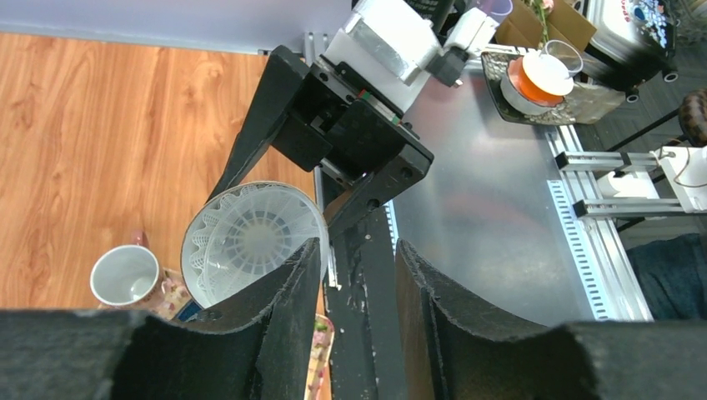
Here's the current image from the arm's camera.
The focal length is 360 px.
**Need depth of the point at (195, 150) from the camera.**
The depth is 57.7 centimeters.

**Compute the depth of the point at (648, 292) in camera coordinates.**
83.4 centimeters or so.

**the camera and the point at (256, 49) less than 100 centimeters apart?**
yes

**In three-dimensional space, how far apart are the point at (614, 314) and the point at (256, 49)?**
Around 83.6 centimeters.

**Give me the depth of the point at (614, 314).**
63.7 centimeters or so.

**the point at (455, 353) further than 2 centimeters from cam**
yes

